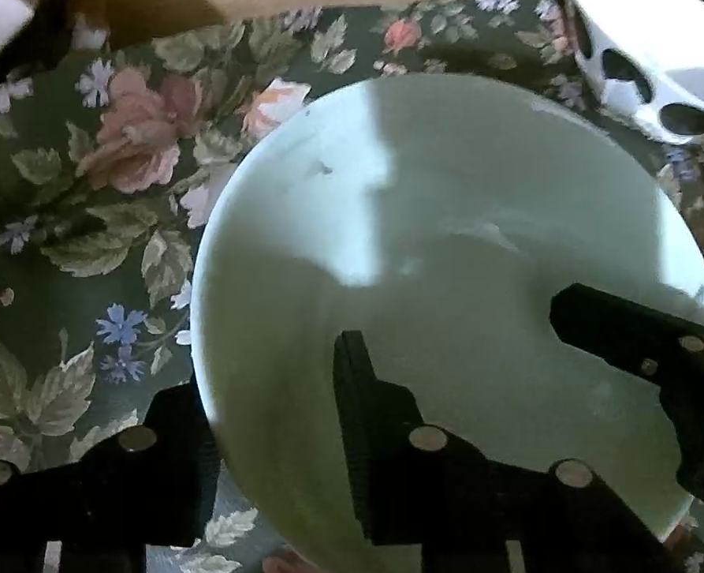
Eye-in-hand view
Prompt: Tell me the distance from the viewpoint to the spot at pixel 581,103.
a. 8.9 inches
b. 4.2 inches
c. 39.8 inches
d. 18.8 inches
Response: a

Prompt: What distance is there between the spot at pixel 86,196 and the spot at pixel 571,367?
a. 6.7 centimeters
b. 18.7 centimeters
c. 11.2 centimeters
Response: b

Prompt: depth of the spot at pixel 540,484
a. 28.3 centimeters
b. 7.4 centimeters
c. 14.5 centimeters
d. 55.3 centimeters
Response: b

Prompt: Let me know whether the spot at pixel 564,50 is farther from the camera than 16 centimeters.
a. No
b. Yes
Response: b

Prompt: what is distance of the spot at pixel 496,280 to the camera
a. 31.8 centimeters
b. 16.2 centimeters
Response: b

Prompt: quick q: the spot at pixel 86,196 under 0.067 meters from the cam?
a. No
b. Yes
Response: a

